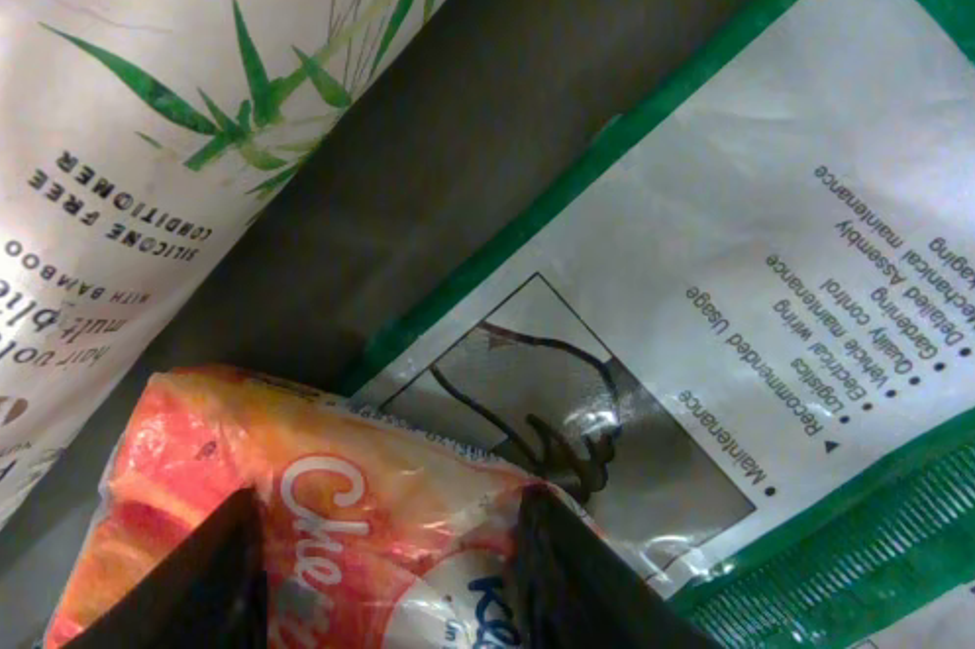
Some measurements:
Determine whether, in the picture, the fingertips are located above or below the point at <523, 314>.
The fingertips appear below the point at <523, 314> in the picture.
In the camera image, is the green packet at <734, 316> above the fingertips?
Yes.
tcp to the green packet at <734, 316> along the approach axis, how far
Roughly 14mm.
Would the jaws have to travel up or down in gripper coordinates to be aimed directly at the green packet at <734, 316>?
It's up in the gripper's frame.
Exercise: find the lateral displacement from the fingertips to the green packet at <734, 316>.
It comes to 52mm to the right.
